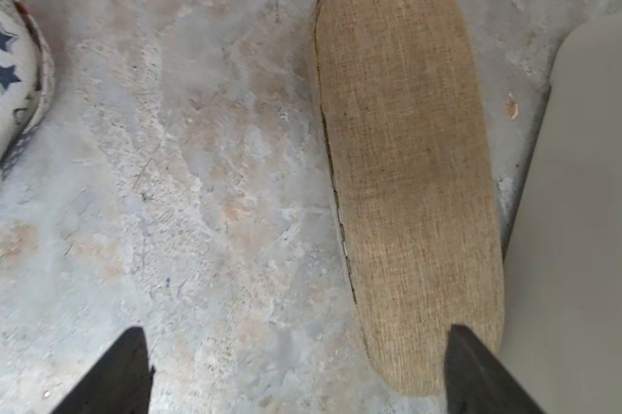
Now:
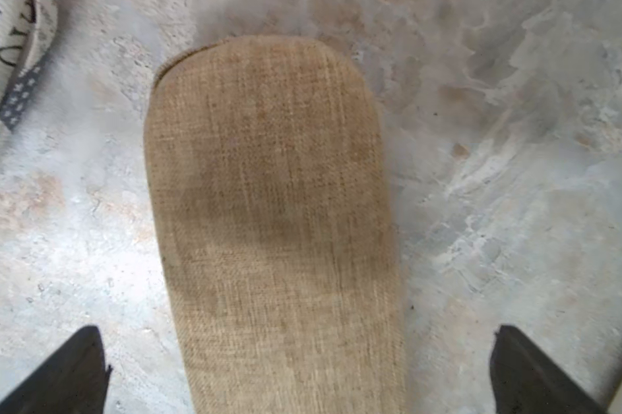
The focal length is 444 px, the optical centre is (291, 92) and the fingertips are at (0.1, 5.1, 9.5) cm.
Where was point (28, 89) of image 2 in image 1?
[24, 145]
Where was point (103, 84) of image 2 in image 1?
[83, 142]
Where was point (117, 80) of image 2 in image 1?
[95, 138]
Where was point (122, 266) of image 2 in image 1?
[88, 304]
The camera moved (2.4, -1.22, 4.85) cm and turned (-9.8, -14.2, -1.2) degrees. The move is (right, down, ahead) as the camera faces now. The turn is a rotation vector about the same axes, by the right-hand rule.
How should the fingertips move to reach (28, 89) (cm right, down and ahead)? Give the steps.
In image 1: (24, 145)
Lens distortion: small
Without the rotation = (24, 145) rotated by (9.8, 14.2, 1.2) degrees = (158, 63)
Parallax in x = 158 − 28 = 130 px
Pixels from centre = 158 − 291 = -133 px
Depth = (focal length × move right − pixels from centre × move ahead) / parallax = (444 × 2.4 − (-133) × 4.85) / 130 = (1065.6 − (-645.05)) / 130 = 1710.65 / 130 = 13.2 cm
Right of the camera = (x − centre x) × depth / focal length = (28 − 291) × 13.2 / 444 = -7.8 cm
Down from the camera = (y − centre y) × depth / focal length = (89 − 92) × 13.2 / 444 = -0.1 cm
From the fingertips = (right, down, depth) − fingertips = (-7.8, -0.1, 13.2) − (0.1, 5.1, 9.5) = (-7.9, -5.2, 3.7) cm
Between the fingers? no
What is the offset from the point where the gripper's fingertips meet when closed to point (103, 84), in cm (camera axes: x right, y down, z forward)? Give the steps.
In image 1: (83, 142)
Lens distortion: small
Without the rotation = (83, 142) rotated by (9.8, 14.2, 1.2) degrees = (206, 62)
Parallax in x = 206 − 103 = 103 px
Pixels from centre = 206 − 291 = -85 px
Depth = (focal length × move right − pixels from centre × move ahead) / parallax = (444 × 2.4 − (-85) × 4.85) / 103 = (1065.6 − (-412.25)) / 103 = 1477.85 / 103 = 14.3 cm
Right of the camera = (x − centre x) × depth / focal length = (103 − 291) × 14.3 / 444 = -6.1 cm
Down from the camera = (y − centre y) × depth / focal length = (84 − 92) × 14.3 / 444 = -0.3 cm
From the fingertips = (right, down, depth) − fingertips = (-6.1, -0.3, 14.3) − (0.1, 5.1, 9.5) = (-6.2, -5.4, 4.8) cm
Between the fingers? no
